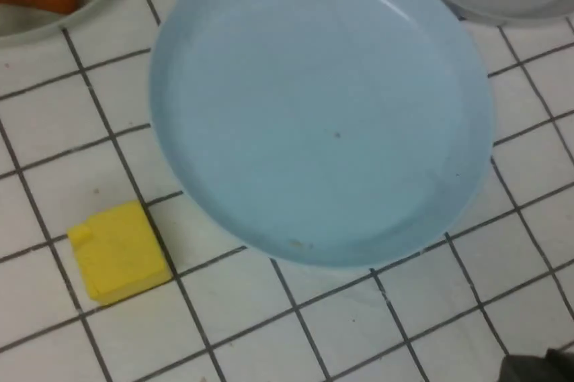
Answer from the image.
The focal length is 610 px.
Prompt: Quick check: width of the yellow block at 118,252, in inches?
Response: Roughly 1.4 in.

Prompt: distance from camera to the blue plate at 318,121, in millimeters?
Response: Roughly 348 mm.

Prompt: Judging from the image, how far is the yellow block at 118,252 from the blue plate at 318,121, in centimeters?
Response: Roughly 13.9 cm.

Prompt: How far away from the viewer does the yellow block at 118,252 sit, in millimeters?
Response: Roughly 275 mm.

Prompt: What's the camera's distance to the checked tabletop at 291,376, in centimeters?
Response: Roughly 31.2 cm.

